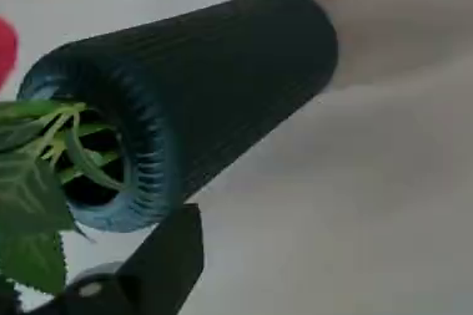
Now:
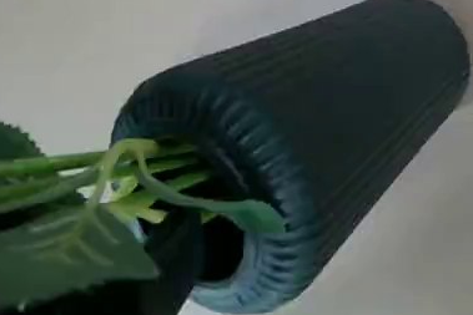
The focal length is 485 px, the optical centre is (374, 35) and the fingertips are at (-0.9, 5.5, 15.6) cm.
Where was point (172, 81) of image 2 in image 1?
[79, 52]
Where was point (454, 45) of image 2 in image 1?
[326, 43]
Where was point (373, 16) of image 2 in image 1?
[256, 12]
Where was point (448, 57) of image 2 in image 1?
[318, 54]
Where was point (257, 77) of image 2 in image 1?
[147, 57]
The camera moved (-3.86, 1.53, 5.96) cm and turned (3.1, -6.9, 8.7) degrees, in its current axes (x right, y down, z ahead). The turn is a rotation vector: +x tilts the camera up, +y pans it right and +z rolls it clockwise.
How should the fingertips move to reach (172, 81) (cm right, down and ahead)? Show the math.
Match in image 1: (79, 52)
Lens distortion: too large to triangulate
Depth ≈ 16.2 cm
Right of the camera = (x - centre x) × depth / focal length = (172 - 374) × 16.2 / 485 = -6.7 cm
Down from the camera = (y - centre y) × depth / focal length = (81 - 35) × 16.2 / 485 = 1.5 cm
From the fingertips = (right, down, depth) - fingertips = (-6.7, 1.5, 16.2) - (-0.9, 5.5, 15.6) = (-5.8, -4.0, 0.6) cm
If I closed now, would that point be between the fingertips? no
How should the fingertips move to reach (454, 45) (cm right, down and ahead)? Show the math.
Match in image 1: (326, 43)
Lens distortion: small
Corrected for the turn = (326, 43) rotated by (-3.1, 6.9, -8.7) degrees = (388, 72)
Parallax in x = 388 - 454 = -66 px
Pixels from centre = 388 - 374 = 14 px
Depth = (focal length × move right - pixels from centre × move ahead) / parallax = (485 × (-3.86) - 14 × 5.96) / (-66) = (-1872.1 - 83.44) / (-66) = -1955.54 / (-66) = 29.6 cm
Right of the camera = (x - centre x) × depth / focal length = (454 - 374) × 29.6 / 485 = 4.9 cm
Down from the camera = (y - centre y) × depth / focal length = (45 - 35) × 29.6 / 485 = 0.6 cm
From the fingertips = (right, down, depth) - fingertips = (4.9, 0.6, 29.6) - (-0.9, 5.5, 15.6) = (5.8, -4.9, 14.0) cm
If I closed now, would that point be between the fingertips? no
